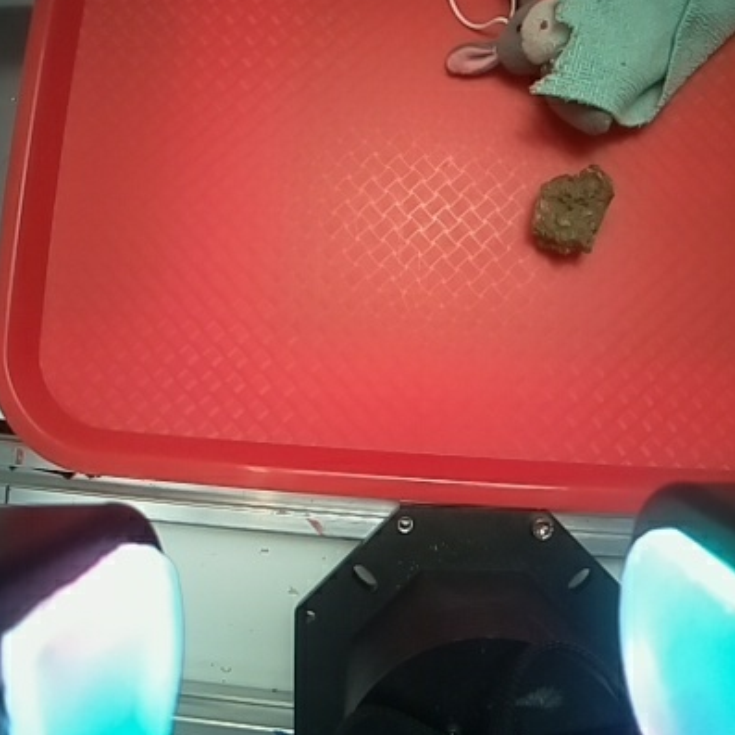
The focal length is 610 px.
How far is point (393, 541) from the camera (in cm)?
26.2
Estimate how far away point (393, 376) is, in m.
0.280
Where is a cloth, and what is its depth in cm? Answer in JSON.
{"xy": [652, 17], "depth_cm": 26.0}
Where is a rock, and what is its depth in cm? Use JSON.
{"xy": [573, 211], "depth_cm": 26.3}
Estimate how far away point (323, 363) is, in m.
0.281
